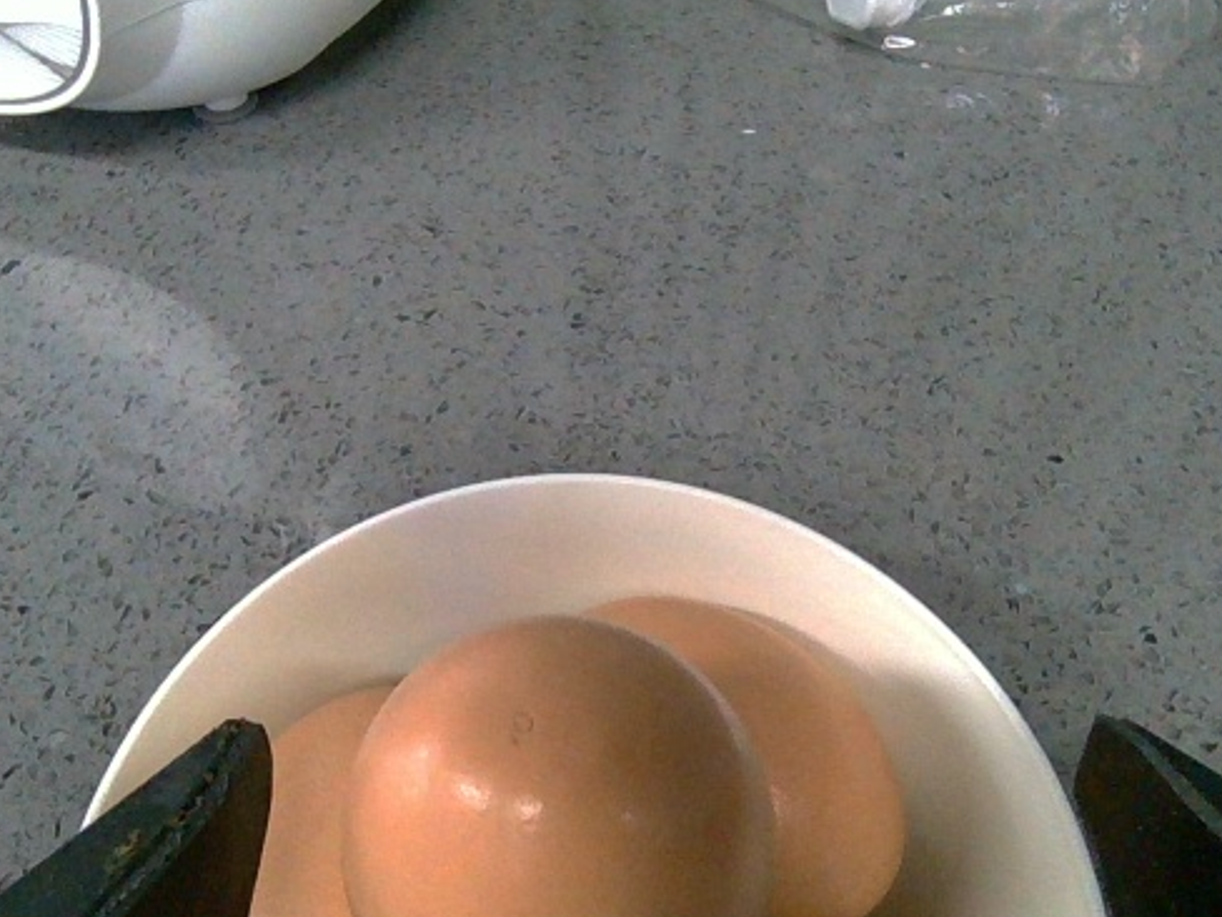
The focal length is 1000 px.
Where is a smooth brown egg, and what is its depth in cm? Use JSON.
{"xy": [557, 838], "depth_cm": 8.4}
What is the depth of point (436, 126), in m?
0.28
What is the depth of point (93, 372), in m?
0.23
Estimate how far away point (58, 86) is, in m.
0.24
